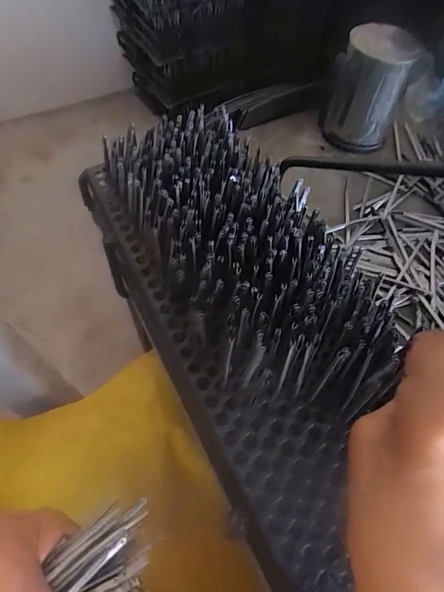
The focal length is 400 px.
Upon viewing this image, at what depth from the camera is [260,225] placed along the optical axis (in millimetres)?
267

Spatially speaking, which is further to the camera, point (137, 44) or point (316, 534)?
point (137, 44)

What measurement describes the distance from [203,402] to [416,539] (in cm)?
13.4

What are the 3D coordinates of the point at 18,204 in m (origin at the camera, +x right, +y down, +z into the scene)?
(-0.547, -0.244, 1.082)

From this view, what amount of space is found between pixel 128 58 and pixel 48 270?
683 millimetres

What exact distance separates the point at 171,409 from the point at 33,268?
0.85 meters

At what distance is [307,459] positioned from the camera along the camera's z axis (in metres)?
0.22

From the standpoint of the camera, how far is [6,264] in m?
1.06

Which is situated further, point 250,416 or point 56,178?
point 56,178

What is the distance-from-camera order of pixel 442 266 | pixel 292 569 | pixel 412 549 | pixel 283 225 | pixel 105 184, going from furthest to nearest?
pixel 442 266 → pixel 105 184 → pixel 283 225 → pixel 292 569 → pixel 412 549

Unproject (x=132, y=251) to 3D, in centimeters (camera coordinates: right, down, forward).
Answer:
(-6.7, -3.3, 30.0)

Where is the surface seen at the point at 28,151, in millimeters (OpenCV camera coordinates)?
(-568, -425, 1183)

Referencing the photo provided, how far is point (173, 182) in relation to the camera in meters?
0.29

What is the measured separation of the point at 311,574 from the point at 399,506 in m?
0.09

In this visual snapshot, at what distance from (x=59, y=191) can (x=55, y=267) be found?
0.20 m

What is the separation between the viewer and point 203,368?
24.7 centimetres

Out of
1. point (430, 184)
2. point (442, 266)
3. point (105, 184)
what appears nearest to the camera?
point (105, 184)

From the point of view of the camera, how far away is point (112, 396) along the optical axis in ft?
1.21

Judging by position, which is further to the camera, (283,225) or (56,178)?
(56,178)

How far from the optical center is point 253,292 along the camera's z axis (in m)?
0.23

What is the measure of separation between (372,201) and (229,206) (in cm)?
22.7

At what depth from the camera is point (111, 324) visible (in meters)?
0.96

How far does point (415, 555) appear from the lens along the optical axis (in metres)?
0.12
